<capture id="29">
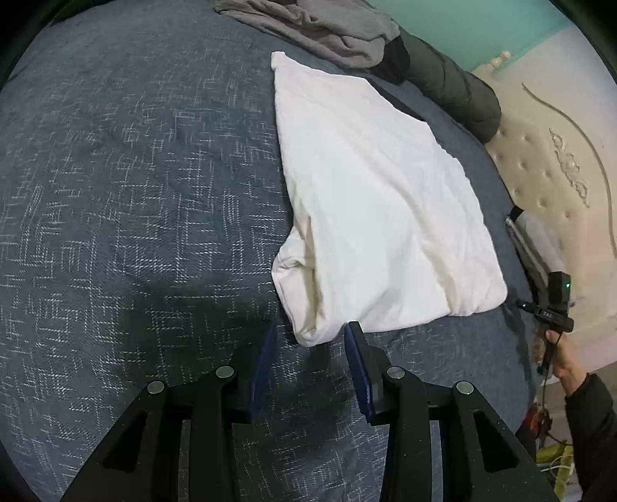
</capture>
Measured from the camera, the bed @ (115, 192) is 100 mm away.
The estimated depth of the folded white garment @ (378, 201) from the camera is 186 mm.
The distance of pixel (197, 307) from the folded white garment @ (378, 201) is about 155 mm.
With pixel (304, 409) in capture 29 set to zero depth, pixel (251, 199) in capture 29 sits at 26 mm.
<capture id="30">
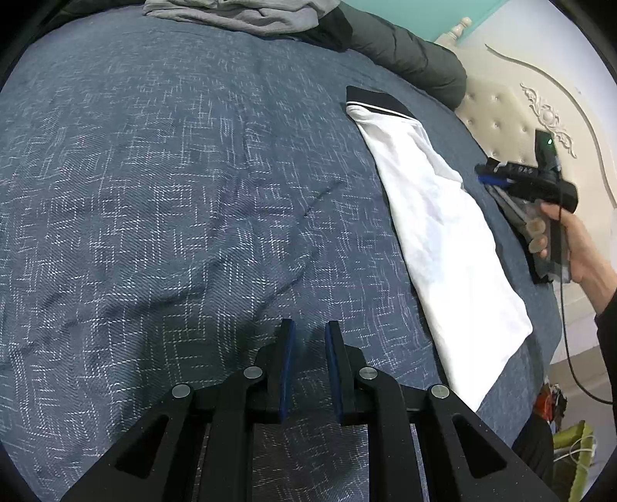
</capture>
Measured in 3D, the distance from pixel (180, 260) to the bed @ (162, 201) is 44 mm.
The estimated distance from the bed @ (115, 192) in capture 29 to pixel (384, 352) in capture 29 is 165 mm.
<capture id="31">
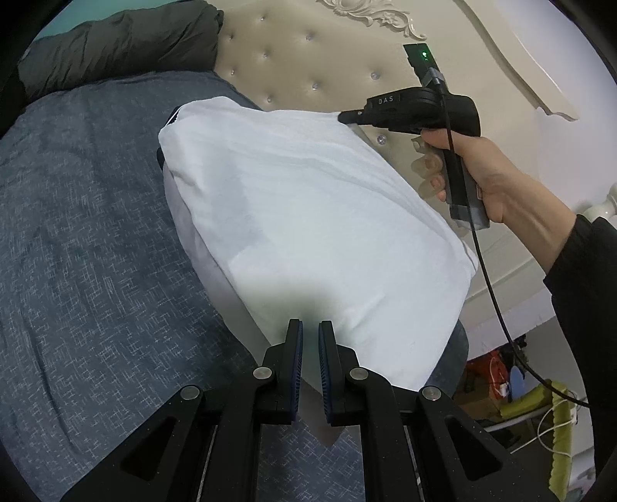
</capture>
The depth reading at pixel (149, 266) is 233 mm.
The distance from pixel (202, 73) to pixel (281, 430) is 905 mm.
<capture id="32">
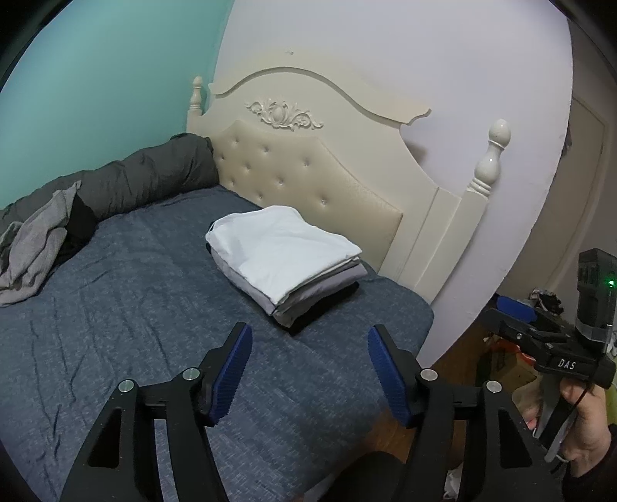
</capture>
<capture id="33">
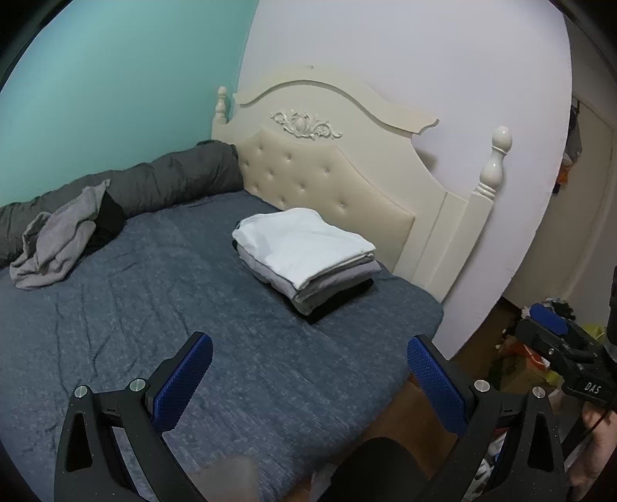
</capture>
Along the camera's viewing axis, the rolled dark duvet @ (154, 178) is 902 mm out.
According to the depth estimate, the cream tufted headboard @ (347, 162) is 765 mm from the camera.
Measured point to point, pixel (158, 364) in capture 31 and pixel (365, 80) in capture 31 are 578 mm apart.
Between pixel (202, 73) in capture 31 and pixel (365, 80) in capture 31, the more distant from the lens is pixel (202, 73) in capture 31.
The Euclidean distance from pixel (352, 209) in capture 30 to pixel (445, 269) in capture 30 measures 116 mm.
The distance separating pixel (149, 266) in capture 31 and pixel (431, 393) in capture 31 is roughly 287 mm.
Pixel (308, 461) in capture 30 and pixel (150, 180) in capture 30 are 204 mm apart.
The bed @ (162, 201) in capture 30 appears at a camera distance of 130 mm.
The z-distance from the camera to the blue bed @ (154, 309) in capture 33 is 530 mm.
